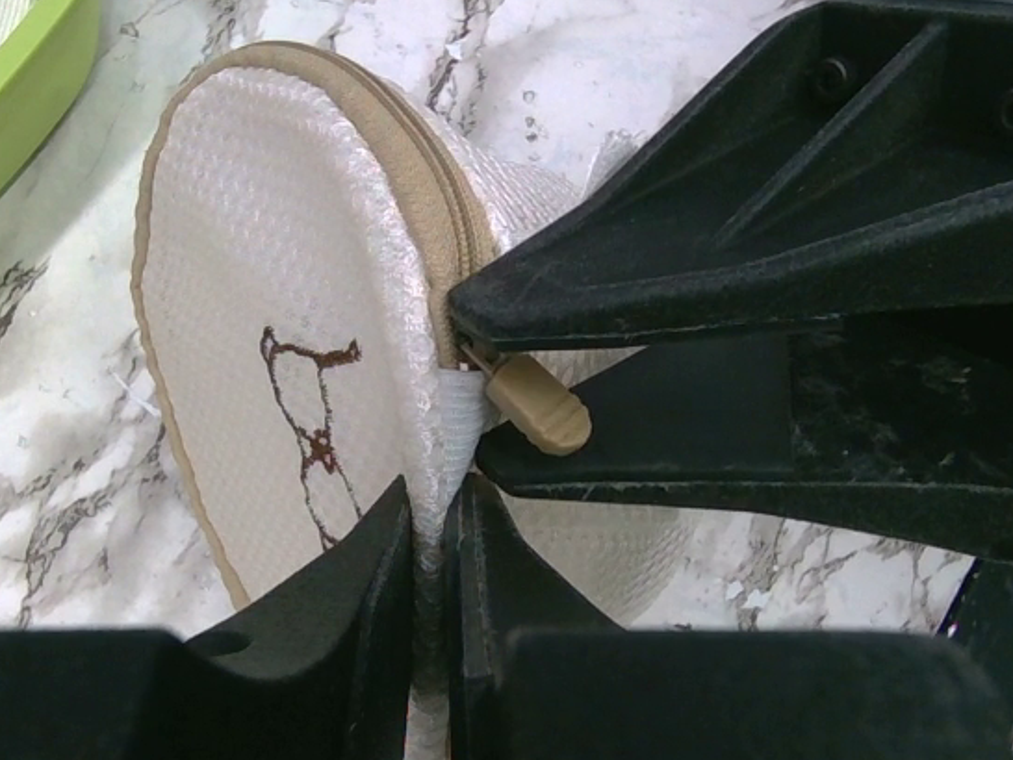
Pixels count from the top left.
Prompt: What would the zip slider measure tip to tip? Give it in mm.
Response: 21 millimetres

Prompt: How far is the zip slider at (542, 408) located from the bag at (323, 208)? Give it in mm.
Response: 56 millimetres

